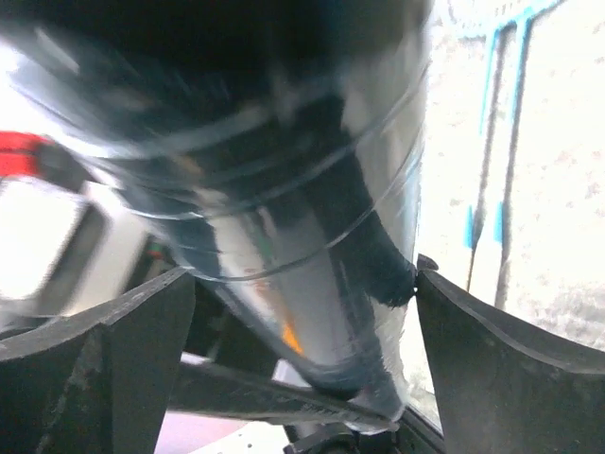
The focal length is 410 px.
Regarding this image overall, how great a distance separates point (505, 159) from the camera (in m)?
0.436

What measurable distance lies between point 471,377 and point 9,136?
6.45 inches

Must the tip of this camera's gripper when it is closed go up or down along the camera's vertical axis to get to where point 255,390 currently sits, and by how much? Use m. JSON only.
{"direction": "down", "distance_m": 0.052}

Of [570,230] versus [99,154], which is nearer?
[99,154]

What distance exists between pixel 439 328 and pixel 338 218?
57 millimetres

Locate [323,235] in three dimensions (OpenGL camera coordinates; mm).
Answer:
(5, -2, -88)

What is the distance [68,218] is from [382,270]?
107 millimetres

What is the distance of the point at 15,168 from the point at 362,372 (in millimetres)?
143

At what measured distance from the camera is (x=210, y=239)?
85 millimetres

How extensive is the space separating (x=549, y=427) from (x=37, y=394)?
8.3 centimetres

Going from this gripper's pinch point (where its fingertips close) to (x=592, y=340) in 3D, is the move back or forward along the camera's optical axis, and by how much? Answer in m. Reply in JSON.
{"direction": "forward", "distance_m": 0.184}

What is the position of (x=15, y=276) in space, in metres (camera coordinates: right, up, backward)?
(-0.090, -0.016, -0.131)

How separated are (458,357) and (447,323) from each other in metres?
0.011

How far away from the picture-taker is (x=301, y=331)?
0.124 metres

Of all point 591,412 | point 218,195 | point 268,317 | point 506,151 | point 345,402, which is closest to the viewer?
point 591,412

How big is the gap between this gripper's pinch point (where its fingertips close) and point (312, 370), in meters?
0.036

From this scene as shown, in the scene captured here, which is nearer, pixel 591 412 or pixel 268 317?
pixel 591 412

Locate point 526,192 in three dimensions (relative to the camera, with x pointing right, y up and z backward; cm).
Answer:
(22.9, 3.5, -40.8)

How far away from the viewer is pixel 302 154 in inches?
2.70

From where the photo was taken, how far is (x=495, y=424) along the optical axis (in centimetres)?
8.1

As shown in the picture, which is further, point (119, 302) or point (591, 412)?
point (119, 302)

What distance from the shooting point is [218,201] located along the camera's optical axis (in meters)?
0.074

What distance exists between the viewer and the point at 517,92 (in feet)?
1.435

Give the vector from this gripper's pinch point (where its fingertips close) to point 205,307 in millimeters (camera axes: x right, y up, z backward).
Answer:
(-48, -22, -55)

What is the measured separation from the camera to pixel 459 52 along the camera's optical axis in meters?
0.520

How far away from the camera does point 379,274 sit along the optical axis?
11.0 centimetres

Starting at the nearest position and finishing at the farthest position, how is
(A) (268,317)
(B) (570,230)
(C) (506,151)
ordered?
(A) (268,317)
(B) (570,230)
(C) (506,151)
